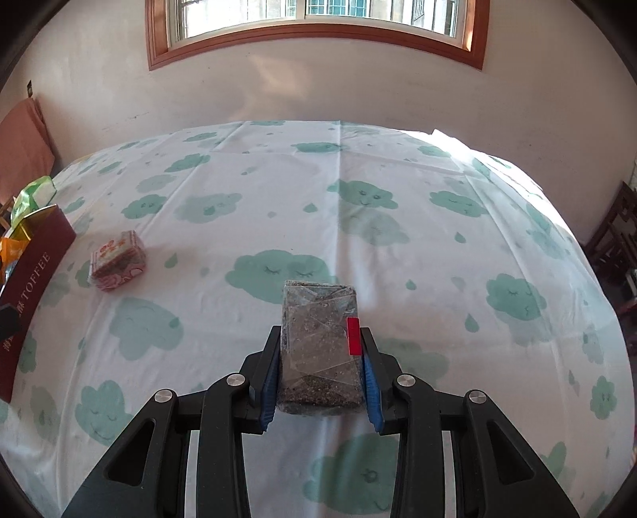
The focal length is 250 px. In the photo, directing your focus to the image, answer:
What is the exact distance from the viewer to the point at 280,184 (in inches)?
9.05

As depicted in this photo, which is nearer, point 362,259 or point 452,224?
point 362,259

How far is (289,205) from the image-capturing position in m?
0.207

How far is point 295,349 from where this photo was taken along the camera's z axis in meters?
0.097

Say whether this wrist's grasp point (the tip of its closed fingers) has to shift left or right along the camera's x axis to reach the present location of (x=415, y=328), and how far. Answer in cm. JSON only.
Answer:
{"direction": "right", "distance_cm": 5.6}

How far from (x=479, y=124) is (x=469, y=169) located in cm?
86.0

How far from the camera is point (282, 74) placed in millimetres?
770

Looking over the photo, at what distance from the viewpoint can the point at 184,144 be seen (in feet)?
1.075

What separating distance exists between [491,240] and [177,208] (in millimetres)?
305

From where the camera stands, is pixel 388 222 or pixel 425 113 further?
pixel 425 113

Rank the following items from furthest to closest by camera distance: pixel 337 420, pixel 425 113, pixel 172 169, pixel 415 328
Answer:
1. pixel 425 113
2. pixel 172 169
3. pixel 415 328
4. pixel 337 420

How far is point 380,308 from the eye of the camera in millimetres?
143

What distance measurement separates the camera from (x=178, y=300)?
141 mm

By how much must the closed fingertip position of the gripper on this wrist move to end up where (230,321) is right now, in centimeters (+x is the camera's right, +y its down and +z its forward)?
(-5.3, -0.7, 0.5)

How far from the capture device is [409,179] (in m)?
0.248

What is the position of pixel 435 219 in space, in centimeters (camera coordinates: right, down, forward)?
(10.6, -4.6, 20.3)

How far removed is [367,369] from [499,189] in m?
0.323

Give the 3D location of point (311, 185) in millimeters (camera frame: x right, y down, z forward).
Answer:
(-7, -82, 229)

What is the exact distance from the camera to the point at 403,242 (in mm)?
182

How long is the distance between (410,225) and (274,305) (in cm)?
13.0

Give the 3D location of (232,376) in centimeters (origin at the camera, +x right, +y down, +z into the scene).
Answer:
(-3.0, 3.7, 7.6)

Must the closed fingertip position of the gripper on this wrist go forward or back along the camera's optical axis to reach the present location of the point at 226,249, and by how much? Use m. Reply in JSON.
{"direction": "forward", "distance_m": 0.042}

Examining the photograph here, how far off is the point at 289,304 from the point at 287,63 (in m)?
1.066

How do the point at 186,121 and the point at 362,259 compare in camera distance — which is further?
the point at 186,121

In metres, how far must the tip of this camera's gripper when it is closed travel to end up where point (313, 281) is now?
0.039

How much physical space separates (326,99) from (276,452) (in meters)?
1.093

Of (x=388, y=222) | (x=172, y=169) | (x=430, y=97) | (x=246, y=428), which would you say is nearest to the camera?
(x=246, y=428)
